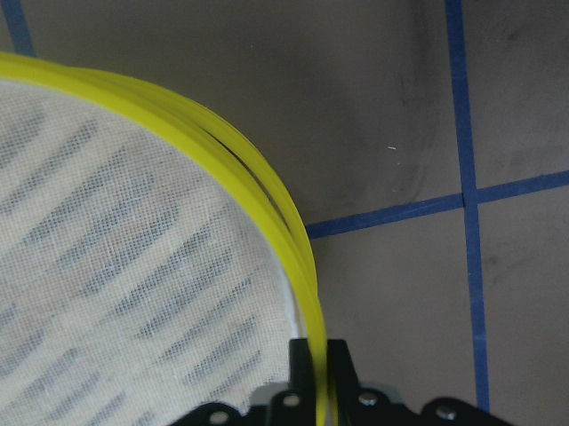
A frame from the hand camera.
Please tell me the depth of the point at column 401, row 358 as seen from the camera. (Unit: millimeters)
about 288 millimeters
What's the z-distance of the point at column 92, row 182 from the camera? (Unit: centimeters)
about 16.2 centimeters
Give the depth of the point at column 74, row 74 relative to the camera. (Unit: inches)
about 5.0 inches
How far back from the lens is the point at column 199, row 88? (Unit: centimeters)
about 23.3 centimeters
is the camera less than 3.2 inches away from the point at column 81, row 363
no
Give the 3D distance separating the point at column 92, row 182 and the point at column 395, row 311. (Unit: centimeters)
about 20.6 centimeters
